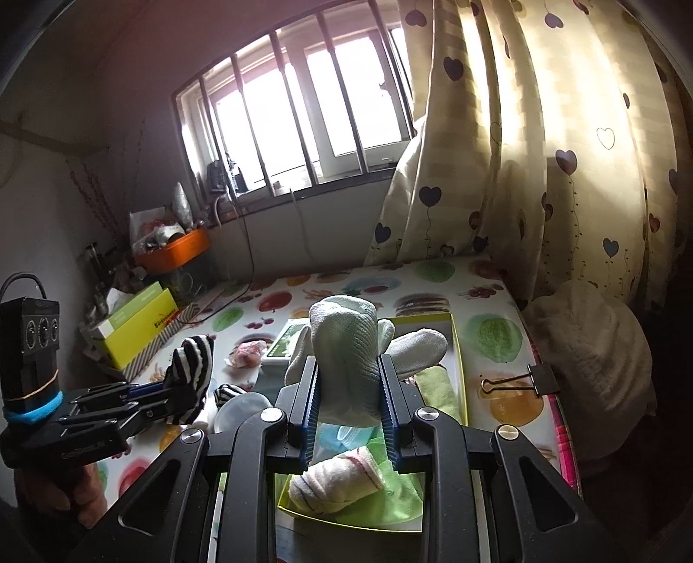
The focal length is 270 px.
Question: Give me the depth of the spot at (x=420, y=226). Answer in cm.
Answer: Around 55.1 cm

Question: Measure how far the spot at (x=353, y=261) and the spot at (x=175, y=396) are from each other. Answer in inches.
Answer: Around 23.8 in

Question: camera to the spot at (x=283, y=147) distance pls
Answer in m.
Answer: Around 0.667 m

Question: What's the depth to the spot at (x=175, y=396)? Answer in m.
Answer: Around 0.149 m

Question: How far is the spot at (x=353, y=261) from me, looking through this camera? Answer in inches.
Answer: Around 28.2 in

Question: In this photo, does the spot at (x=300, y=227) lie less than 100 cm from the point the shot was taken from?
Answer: Yep

